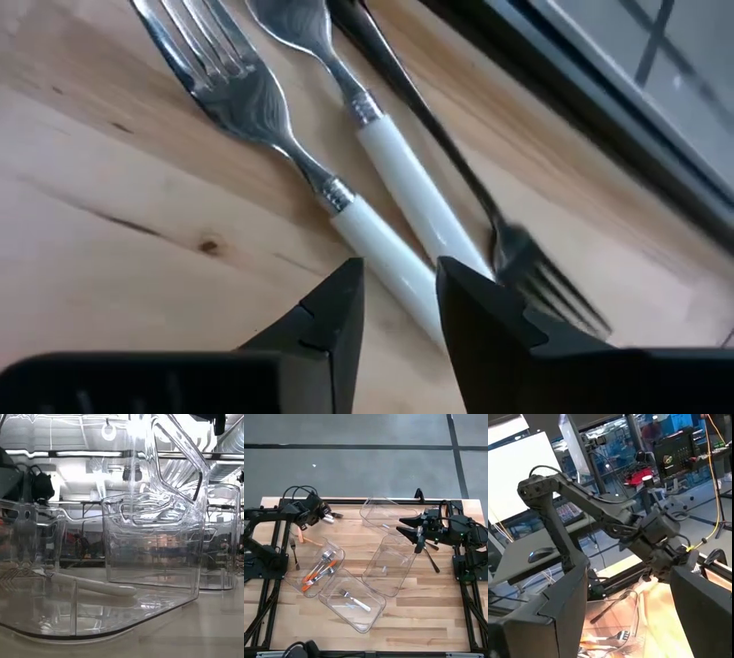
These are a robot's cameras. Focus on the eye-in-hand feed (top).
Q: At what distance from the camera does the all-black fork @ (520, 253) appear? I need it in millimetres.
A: 160 millimetres
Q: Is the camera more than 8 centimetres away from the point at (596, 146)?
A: Yes
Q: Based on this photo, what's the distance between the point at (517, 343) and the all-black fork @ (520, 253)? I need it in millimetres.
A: 108 millimetres
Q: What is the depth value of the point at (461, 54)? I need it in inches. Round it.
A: 6 inches
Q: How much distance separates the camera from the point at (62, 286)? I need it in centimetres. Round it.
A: 10 centimetres
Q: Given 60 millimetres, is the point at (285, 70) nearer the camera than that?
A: No
